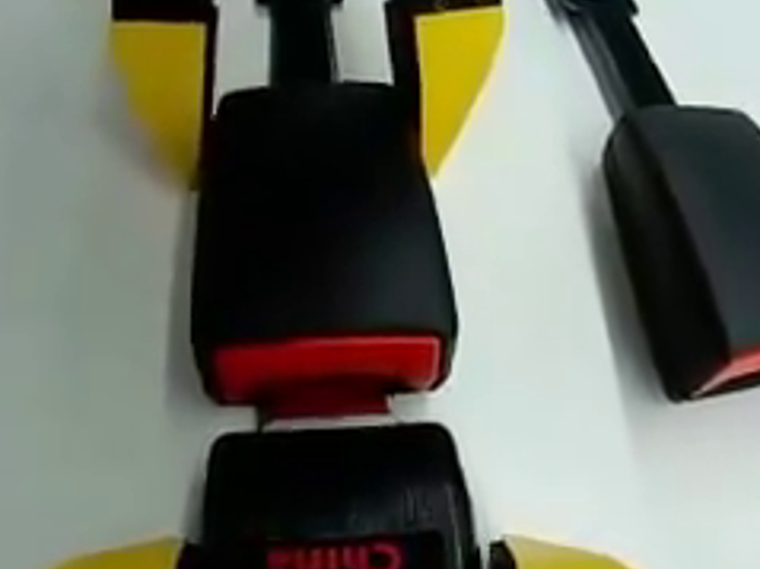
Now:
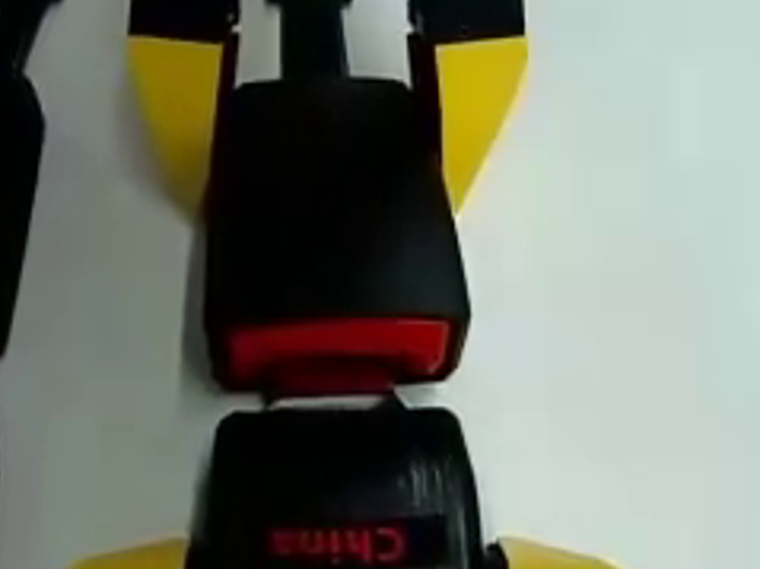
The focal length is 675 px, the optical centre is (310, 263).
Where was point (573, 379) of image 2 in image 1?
out of view
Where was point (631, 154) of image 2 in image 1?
out of view
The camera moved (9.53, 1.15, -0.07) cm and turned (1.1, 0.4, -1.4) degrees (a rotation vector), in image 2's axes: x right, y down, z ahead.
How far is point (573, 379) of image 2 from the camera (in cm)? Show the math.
Same point in image 1: out of view, so can't triangulate
Depth by eye ≈ 14.6 cm
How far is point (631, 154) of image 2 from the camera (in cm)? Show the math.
Same point in image 1: out of view, so can't triangulate
Depth by eye ≈ 18.1 cm
